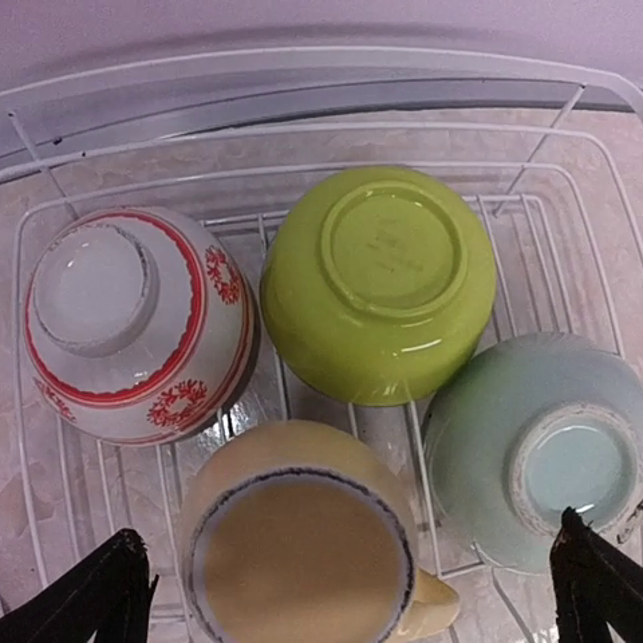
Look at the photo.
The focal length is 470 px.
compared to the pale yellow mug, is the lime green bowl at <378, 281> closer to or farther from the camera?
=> farther
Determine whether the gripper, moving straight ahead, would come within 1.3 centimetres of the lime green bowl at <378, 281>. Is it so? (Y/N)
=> N
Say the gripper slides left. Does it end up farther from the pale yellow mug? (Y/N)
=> N
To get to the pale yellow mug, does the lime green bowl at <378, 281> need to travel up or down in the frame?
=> down
